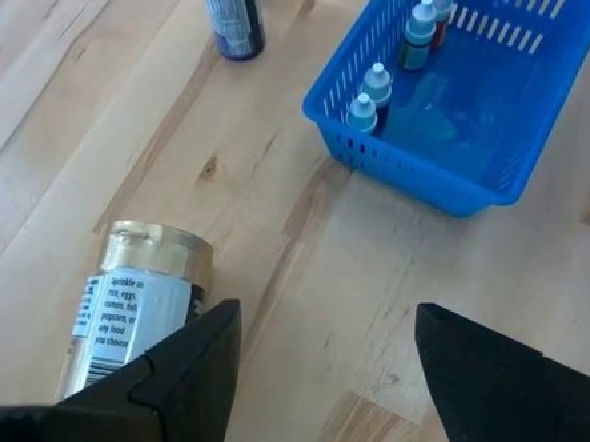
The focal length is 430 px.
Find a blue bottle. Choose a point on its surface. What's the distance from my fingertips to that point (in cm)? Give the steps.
Where the fingertips would meet: pixel (330, 318), depth ≈ 11.0 cm
Blue bottle: pixel (231, 32), depth ≈ 27.9 cm
Ahead = object depth - fingertip depth = 27.9 - 11.0 = 16.9 cm
Right of the fingertips ≈ -4.8 cm
Down from the fingertips ≈ -15.6 cm
Total distance = √(ahead² + right² + down²) = √(16.9² + (-4.8)² + (-15.6)²) = 23.5 cm
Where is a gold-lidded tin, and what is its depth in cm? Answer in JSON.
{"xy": [145, 290], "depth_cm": 19.3}
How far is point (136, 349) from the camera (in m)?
0.186
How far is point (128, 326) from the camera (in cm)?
18.7
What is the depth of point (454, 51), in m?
0.288
